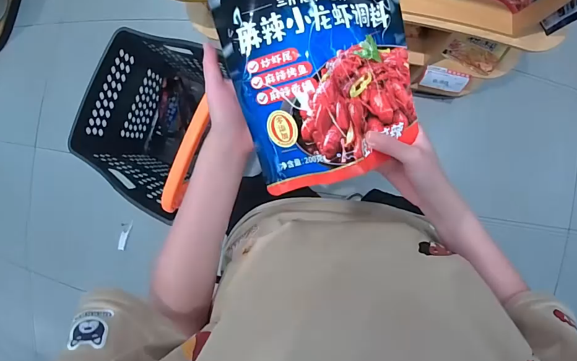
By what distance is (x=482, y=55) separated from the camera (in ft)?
2.993

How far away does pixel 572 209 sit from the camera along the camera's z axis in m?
1.339

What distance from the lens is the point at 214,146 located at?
1.243 feet

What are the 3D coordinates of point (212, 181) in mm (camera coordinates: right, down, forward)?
(-77, 1, 379)

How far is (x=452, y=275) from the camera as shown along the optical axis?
30.9cm

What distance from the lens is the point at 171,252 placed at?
1.227ft

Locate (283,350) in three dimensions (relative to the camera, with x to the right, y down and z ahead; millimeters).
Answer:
(-4, 101, 210)

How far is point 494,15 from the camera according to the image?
2.241 ft

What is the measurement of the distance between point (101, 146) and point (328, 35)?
100.7cm

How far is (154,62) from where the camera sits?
1.179m

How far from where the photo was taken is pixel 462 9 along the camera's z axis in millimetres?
697

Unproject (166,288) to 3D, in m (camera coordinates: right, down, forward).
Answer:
(-0.127, 0.111, 0.367)

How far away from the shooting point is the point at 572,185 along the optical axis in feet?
4.397
